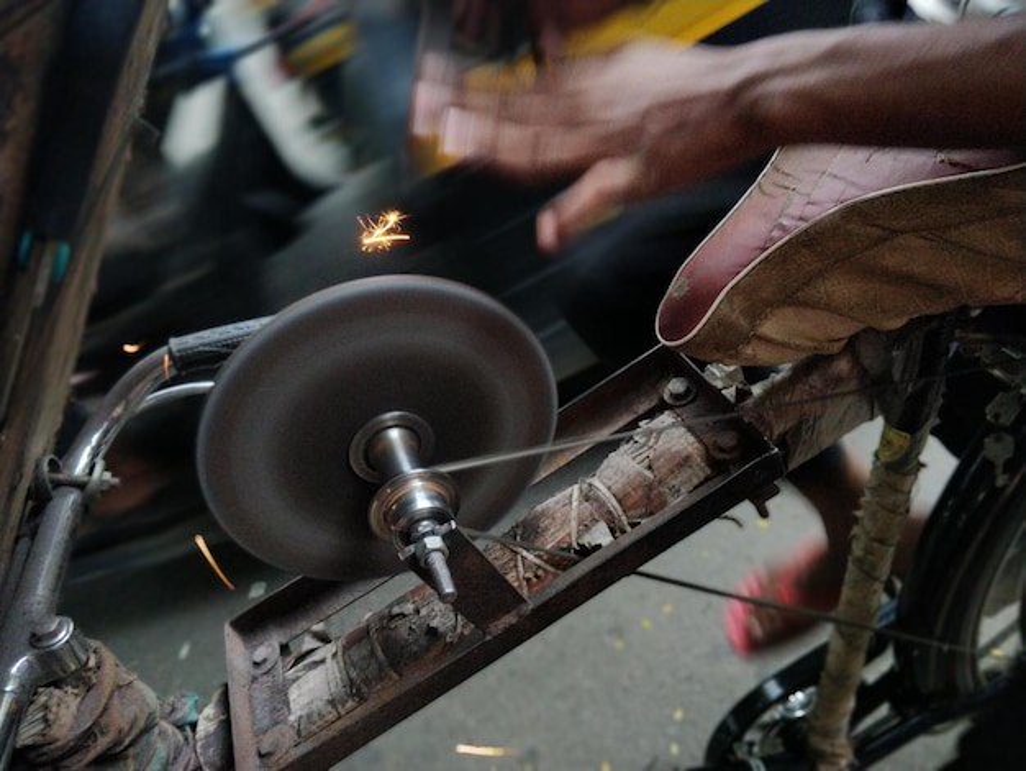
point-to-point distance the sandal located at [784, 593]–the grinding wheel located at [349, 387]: 74.6cm
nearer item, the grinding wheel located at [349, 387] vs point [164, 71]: The grinding wheel located at [349, 387]
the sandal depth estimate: 142.1cm
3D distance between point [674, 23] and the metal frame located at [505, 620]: 36.7cm
